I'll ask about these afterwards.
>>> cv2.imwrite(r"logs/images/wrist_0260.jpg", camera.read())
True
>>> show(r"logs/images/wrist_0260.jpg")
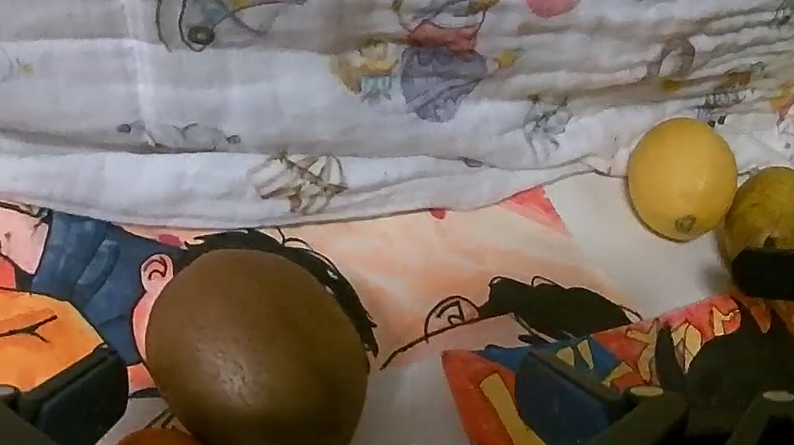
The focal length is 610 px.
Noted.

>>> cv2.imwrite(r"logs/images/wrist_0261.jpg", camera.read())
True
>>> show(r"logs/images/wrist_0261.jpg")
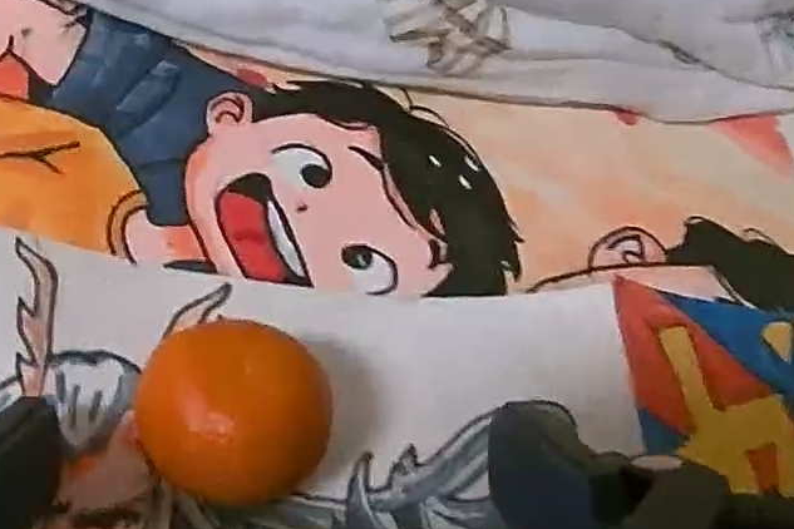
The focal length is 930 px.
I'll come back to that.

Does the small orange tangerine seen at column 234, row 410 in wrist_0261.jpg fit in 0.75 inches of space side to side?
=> no
